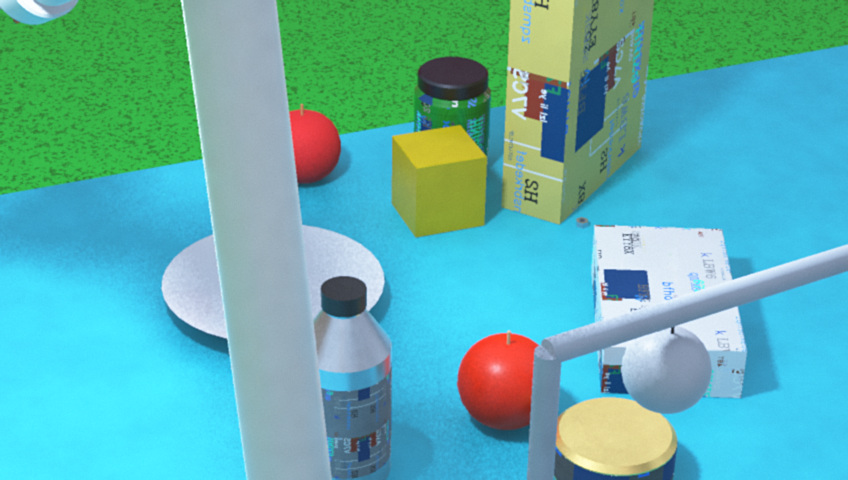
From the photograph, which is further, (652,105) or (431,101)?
(652,105)

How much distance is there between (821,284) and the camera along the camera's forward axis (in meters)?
1.44

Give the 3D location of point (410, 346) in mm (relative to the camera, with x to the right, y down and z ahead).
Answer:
(-10, 81, 1355)

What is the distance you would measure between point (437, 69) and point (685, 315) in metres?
0.76

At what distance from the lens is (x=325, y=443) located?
0.88m

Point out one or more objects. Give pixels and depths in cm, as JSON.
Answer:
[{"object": "can", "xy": [614, 442], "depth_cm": 119.9}, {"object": "box", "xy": [438, 180], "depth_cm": 147.1}]

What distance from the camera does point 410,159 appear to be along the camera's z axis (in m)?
1.47

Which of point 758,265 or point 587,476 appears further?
point 758,265

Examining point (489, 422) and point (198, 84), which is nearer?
point (198, 84)

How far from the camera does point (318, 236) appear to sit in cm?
145.6

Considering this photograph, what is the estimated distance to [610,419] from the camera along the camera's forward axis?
1.22 m

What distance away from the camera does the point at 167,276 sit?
4.576 feet

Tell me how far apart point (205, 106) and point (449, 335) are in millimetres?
589

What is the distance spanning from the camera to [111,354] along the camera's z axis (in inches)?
52.73

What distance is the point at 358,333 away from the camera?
115.1 cm

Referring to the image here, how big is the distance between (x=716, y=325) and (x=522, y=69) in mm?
288

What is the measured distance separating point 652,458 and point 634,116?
19.25 inches

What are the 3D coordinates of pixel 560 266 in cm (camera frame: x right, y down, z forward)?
(11.2, 2.2, 145.8)
